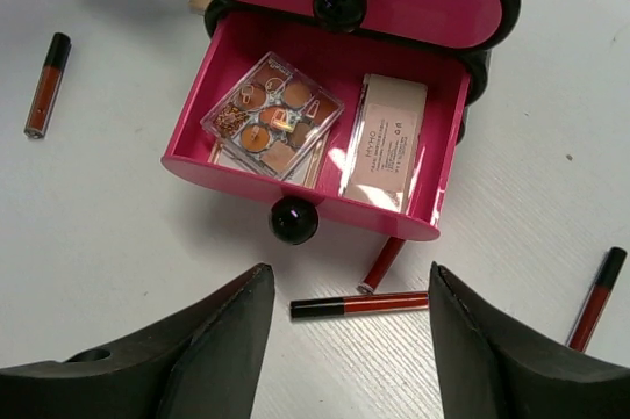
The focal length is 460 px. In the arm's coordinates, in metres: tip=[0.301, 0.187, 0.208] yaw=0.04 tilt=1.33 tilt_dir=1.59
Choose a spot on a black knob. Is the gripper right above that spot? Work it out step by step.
Black knob: at (339, 0)
Going straight down, the gripper lands at: (337, 364)
Error right in the picture ≈ -0.008 m
Error up in the picture ≈ 0.166 m
Picture right, in the arm's axes = (cos(yaw), sin(yaw)) = (cos(0.04), sin(0.04)) = (0.999, 0.040)
Picture up, in the arm's axes = (-sin(yaw), cos(yaw)) = (-0.040, 0.999)
Move = error right · picture right + error up · picture up = -0.008 · (0.999, 0.040) + 0.166 · (-0.040, 0.999) = (-0.015, 0.166) m
New position = tip + move = (0.301, 0.187) + (-0.015, 0.166) = (0.286, 0.353) m
Distance to move = √((-0.015)² + 0.166²) = 0.167 m
Lined up (within 0.02 m)? 0.167 ≥ 0.02, so no
